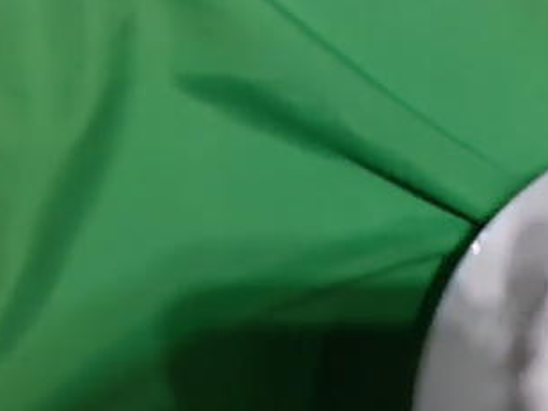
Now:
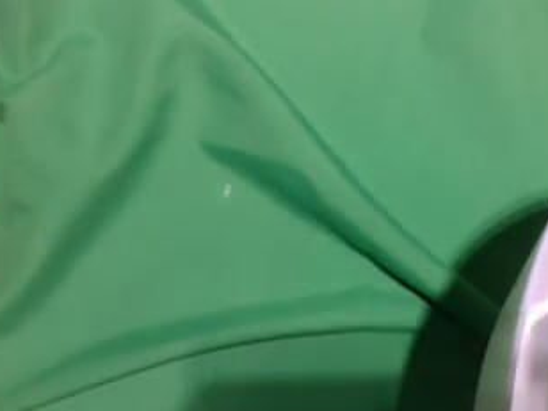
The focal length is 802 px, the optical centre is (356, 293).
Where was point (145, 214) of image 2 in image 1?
[133, 177]
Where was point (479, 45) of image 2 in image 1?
out of view
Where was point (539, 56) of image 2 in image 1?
out of view
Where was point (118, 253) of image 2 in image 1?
[112, 231]
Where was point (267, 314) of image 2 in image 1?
[302, 263]
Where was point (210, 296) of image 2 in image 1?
[232, 257]
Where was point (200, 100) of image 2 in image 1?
[166, 23]
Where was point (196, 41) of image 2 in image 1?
out of view
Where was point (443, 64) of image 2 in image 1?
out of view
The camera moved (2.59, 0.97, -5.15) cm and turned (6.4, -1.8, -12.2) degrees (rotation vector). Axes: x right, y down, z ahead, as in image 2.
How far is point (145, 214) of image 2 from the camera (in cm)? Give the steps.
In image 1: (133, 177)
Lens distortion: small
Corrected for the turn = (133, 177) rotated by (-6.4, 1.8, 12.2) degrees = (182, 226)
Parallax in x = 182 − 145 = 37 px
Pixels from centre = 182 − 356 = -174 px
Depth = (focal length × move right − pixels from centre × move ahead) / parallax = (802 × 2.59 − (-174) × (-5.15)) / 37 = (2077.18 − 896.1) / 37 = 1181.08 / 37 = 31.9 cm
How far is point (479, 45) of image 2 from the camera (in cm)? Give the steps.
In image 1: out of view, so can't triangulate
Depth by eye ≈ 34.1 cm
